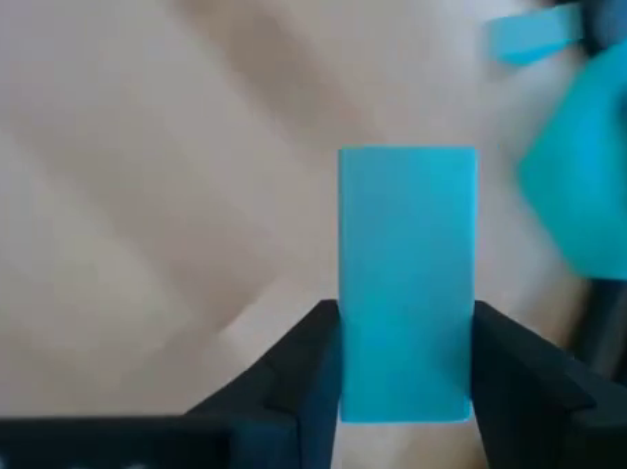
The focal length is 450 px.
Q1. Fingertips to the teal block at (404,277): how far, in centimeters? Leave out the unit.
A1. 1.9

